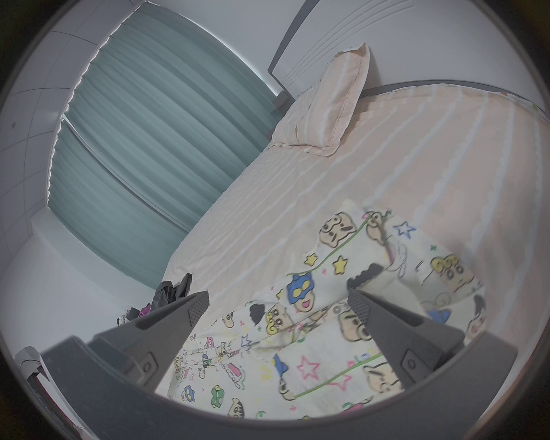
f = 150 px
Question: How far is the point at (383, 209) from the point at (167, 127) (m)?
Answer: About 1.741 m.

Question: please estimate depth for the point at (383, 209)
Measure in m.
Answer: 0.185 m from the camera.

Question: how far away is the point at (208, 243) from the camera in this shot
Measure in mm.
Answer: Depth: 674 mm.

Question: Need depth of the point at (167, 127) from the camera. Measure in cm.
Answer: Roughly 108.9 cm.

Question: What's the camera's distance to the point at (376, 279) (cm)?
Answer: Roughly 13.9 cm.

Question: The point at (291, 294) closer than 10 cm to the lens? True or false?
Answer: False

